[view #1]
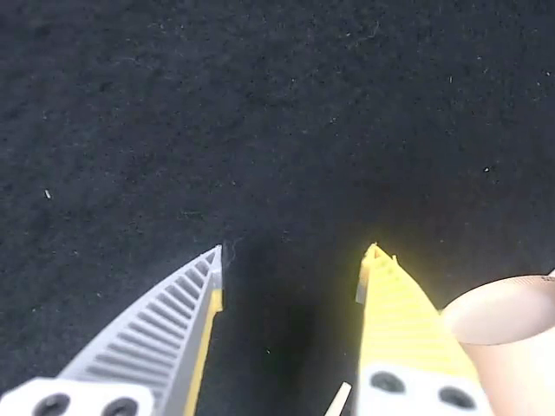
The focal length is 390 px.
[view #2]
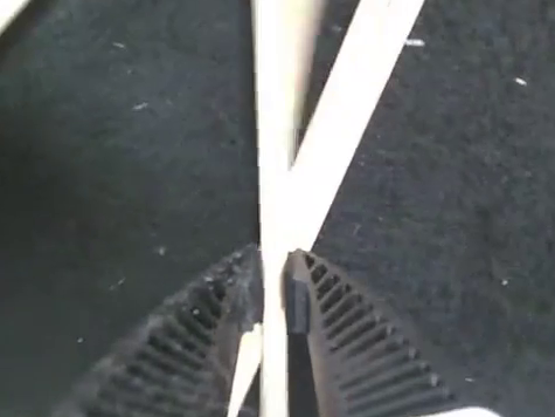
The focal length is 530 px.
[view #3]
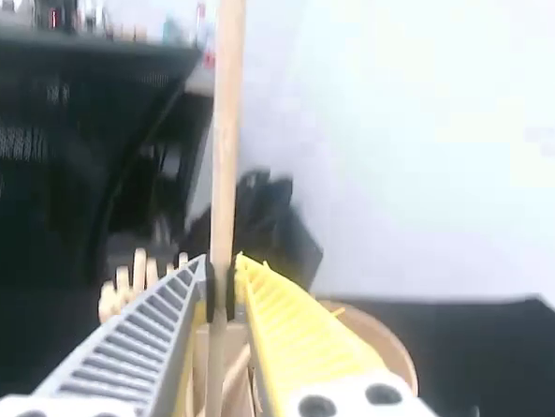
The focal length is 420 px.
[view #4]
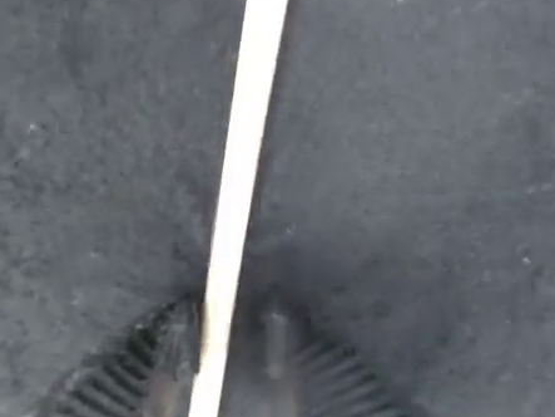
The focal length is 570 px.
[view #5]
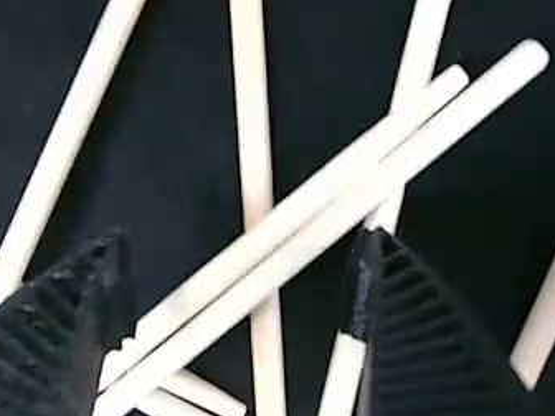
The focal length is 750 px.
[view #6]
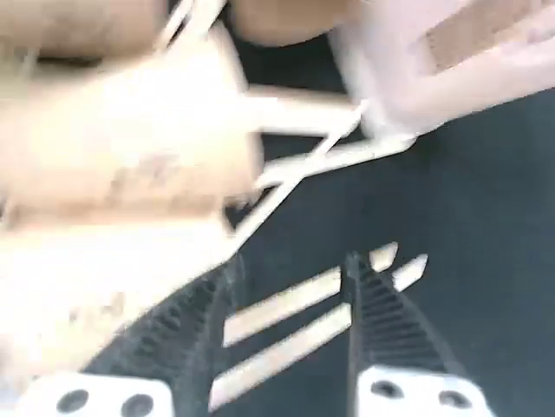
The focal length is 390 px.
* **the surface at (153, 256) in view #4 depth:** 11.4 cm
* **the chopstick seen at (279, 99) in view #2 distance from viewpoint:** 11.1 cm
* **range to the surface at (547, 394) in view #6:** 30.8 cm
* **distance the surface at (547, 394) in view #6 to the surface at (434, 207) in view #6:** 18.6 cm
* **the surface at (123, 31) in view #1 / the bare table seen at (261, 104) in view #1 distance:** 5.6 cm
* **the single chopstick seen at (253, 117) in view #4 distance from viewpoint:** 10.8 cm
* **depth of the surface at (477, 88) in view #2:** 11.1 cm
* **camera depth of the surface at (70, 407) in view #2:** 8.5 cm
